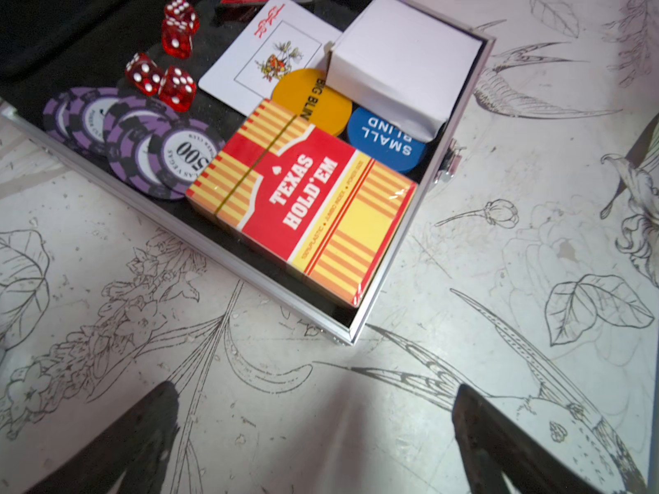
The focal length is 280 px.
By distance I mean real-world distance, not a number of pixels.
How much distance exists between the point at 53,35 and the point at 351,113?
0.533ft

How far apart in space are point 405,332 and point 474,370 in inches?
1.50

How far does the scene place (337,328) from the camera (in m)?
0.114

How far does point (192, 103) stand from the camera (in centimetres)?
15.9

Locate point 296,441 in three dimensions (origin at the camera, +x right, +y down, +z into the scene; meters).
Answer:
(-0.016, 0.083, 0.127)

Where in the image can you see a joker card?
(267, 51)

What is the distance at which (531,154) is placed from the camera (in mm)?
193

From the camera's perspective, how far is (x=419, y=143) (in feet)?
0.518

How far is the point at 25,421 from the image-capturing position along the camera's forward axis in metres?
0.117

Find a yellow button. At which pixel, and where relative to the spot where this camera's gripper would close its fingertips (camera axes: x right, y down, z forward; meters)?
[306, 102], offset (-0.010, -0.128, 0.064)

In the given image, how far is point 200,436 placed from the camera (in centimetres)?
12.3

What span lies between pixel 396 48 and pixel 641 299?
194 millimetres

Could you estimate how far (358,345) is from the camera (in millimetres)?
143

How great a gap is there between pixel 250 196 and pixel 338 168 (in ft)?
0.143

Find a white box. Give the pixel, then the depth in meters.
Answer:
(400, 59), 0.155 meters

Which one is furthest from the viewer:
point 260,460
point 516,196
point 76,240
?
point 516,196

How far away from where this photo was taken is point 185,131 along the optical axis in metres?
0.140

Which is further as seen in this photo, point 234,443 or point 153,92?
point 153,92

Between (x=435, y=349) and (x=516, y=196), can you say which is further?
(x=516, y=196)

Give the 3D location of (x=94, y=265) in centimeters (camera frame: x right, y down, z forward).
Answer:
(-12.5, 0.9, 14.1)

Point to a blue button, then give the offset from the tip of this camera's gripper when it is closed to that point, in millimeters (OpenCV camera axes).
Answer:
(383, 136), offset (34, -108, 63)
